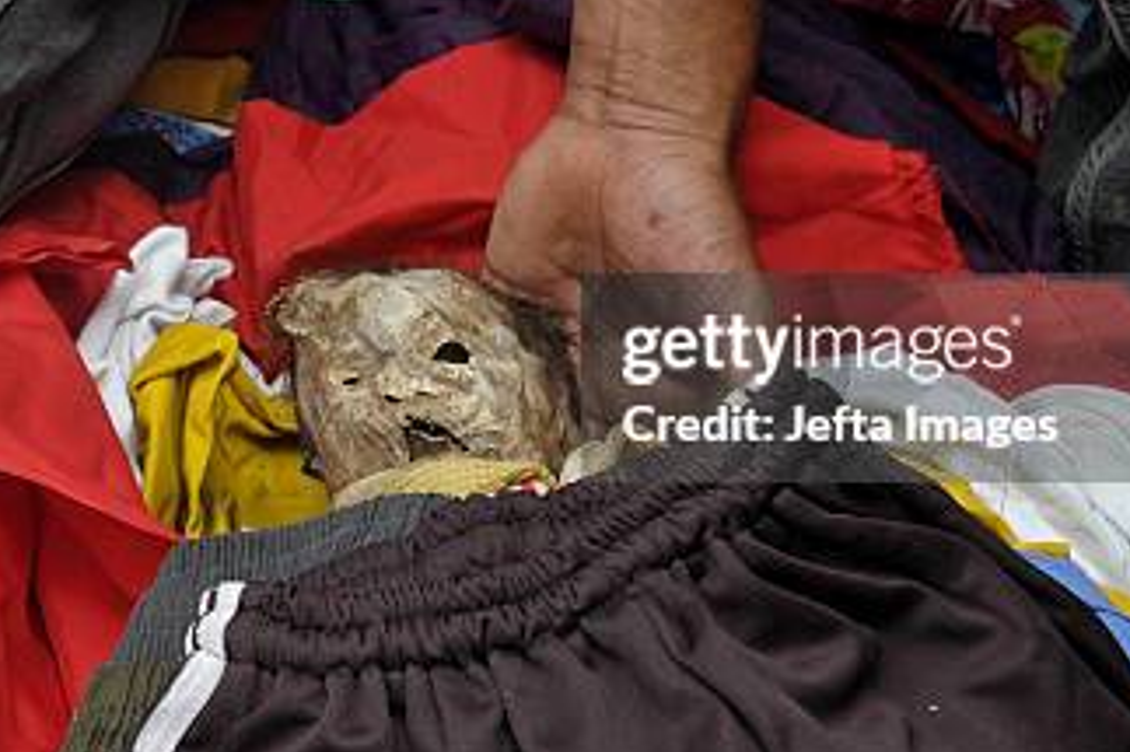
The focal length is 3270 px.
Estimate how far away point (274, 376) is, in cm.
118.5
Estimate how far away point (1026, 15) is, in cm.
127.6
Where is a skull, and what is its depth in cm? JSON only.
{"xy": [421, 372], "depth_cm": 109.7}
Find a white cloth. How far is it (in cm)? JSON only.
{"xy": [1093, 494], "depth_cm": 107.4}
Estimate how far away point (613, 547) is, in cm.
97.0
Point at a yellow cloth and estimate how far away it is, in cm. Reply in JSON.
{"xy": [1128, 603], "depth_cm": 104.2}
